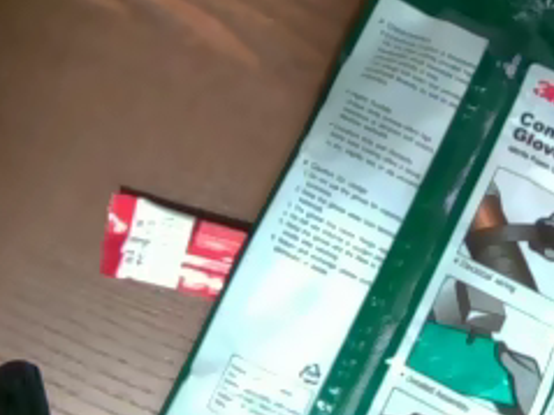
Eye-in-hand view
**Question:** Quick one: depth of the small red packet @ (175, 242) (inches)?
**Answer:** roughly 12.4 inches

**Question:** How far does the green glove package @ (448, 279) lie from the point of view of this shot (inches)?
**Answer:** roughly 11.4 inches

**Question:** distance camera the spot at pixel (332, 107)
Give it in inches.
**Answer:** roughly 12.0 inches

**Question:** How far is the spot at pixel (251, 379) from me, looking through this camera (inches)?
**Answer:** roughly 11.7 inches

**Question:** distance from camera to the spot at pixel (334, 223) (inches)?
**Answer:** roughly 11.7 inches

**Question:** depth from camera for the spot at pixel (5, 5)
Give it in inches.
**Answer:** roughly 12.8 inches

**Question:** what depth is the spot at pixel (367, 149) at
Give it in inches.
**Answer:** roughly 11.8 inches

**Question:** Guess how far the spot at pixel (114, 381) is from the lens. Give it in inches.
**Answer:** roughly 12.6 inches

